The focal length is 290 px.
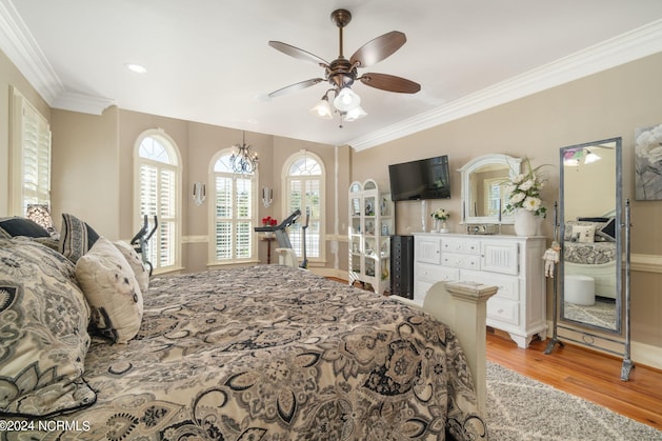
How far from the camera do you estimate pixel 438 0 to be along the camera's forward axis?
6.74 ft

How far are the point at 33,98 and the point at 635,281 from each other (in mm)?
6031

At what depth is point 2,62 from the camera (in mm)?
2418

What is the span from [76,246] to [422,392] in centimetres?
170

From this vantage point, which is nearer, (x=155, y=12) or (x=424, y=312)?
(x=424, y=312)

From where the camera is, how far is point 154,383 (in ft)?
2.68

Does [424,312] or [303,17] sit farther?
[303,17]

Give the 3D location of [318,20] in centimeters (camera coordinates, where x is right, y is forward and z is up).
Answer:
(-10, 226, 156)

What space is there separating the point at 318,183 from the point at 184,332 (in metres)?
5.21

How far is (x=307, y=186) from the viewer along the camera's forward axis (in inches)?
247

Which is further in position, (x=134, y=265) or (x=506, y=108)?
(x=506, y=108)

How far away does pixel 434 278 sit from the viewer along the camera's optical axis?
374cm

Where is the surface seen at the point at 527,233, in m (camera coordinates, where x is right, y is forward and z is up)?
(2.01, 2.93, -0.13)

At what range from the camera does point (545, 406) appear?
6.21 ft

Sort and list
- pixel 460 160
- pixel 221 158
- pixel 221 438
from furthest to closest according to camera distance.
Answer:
pixel 221 158
pixel 460 160
pixel 221 438

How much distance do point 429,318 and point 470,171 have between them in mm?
2917

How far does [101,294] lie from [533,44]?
3.58 metres

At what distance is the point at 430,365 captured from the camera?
122 cm

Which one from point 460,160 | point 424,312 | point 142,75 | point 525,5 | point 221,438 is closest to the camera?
point 221,438

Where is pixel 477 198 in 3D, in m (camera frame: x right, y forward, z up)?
(1.85, 3.64, 0.28)

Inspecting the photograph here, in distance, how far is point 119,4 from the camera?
2.11 metres

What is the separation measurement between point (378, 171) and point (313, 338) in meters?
4.52

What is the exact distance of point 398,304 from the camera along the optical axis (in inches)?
59.2
